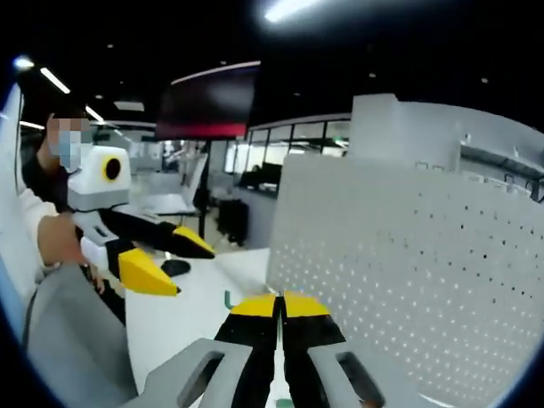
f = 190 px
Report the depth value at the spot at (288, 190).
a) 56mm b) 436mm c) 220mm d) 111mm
b
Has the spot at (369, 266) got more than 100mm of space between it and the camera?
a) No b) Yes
b
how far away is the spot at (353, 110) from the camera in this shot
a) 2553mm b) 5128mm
a
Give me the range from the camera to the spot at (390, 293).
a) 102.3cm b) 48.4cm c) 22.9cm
c
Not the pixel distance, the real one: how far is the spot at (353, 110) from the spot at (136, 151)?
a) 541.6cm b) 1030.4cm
a
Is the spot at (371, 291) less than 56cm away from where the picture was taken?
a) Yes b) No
a
